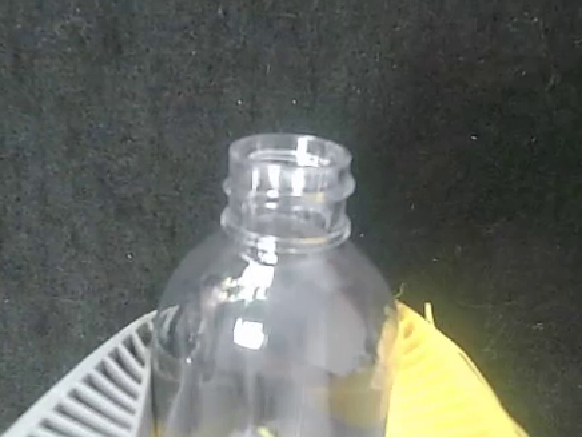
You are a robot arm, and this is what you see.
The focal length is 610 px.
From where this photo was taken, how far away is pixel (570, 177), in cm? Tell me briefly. The depth of pixel (570, 177) is 16.2 centimetres.
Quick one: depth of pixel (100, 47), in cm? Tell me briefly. The range from the camera to pixel (100, 47) is 16.5 centimetres.
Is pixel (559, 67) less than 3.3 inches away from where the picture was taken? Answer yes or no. No
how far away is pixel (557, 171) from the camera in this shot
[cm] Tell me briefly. The camera is separated from pixel (557, 171) by 16.2 centimetres.
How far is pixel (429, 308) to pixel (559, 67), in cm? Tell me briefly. The 3D distance between pixel (429, 308) and pixel (559, 67) comes to 7.1 centimetres.
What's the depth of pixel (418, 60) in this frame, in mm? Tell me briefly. From the lens, pixel (418, 60) is about 159 millimetres away.
